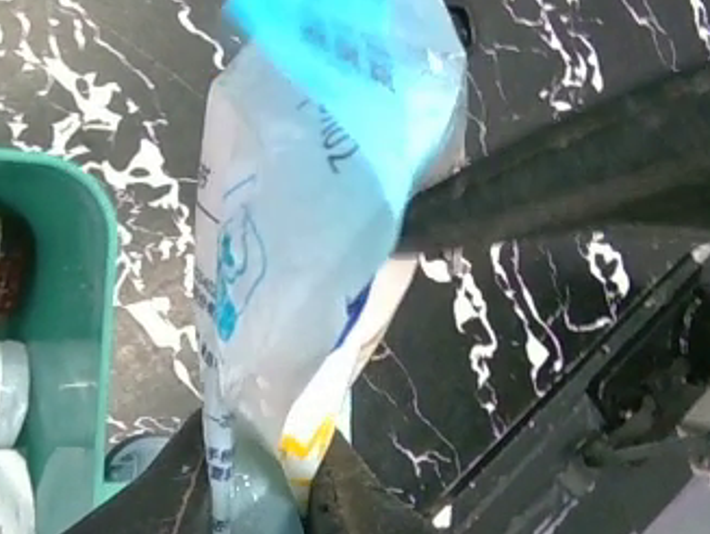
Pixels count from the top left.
Checking the spot at pixel (541,452) against the spot at pixel (263,398), the farther from the camera turns out to be the spot at pixel (541,452).
distance from the spot at pixel (200,122) to the spot at pixel (502,496) is roughly 27.7 centimetres
Of the two, the spot at pixel (502,496) and the spot at pixel (118,207), the farther is the spot at pixel (502,496).
Seen from the camera, of the spot at pixel (92,31) and the spot at pixel (350,433) the further one is the spot at pixel (350,433).
Looking through the camera, the spot at pixel (200,122) is about 38.8 centimetres away.
